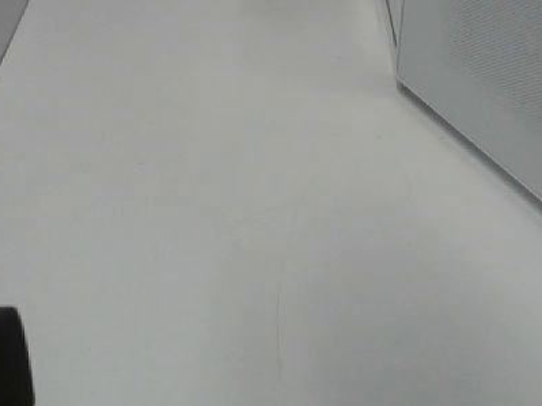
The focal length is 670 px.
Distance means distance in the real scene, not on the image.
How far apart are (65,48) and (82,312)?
0.973 feet

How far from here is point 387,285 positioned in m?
0.43

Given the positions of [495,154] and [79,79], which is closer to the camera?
[495,154]

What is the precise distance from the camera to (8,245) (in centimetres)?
47.8

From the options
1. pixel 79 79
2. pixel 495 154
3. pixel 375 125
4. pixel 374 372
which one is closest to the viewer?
pixel 374 372

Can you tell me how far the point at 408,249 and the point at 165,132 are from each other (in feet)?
0.72

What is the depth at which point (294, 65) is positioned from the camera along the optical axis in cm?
58.7

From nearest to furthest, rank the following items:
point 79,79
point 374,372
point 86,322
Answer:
point 374,372
point 86,322
point 79,79

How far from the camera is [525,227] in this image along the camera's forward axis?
17.91 inches

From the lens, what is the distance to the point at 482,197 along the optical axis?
18.67 inches

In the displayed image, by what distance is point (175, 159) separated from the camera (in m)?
0.52

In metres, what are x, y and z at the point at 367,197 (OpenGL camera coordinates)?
(0.070, 0.004, -0.482)

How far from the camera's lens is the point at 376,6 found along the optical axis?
0.64m

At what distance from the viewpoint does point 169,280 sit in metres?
0.45

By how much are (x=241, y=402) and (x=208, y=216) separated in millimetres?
141

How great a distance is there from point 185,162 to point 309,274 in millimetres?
143

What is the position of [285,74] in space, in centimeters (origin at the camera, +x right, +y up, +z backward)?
(1.3, 11.3, -58.0)

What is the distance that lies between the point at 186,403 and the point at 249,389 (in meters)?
0.04

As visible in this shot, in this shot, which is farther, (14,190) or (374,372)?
(14,190)

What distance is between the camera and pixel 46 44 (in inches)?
24.91

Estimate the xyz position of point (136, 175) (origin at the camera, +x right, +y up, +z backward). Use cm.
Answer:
(-10.2, 2.1, -51.2)

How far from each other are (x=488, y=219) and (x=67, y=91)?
36.6 cm

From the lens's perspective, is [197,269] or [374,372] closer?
[374,372]
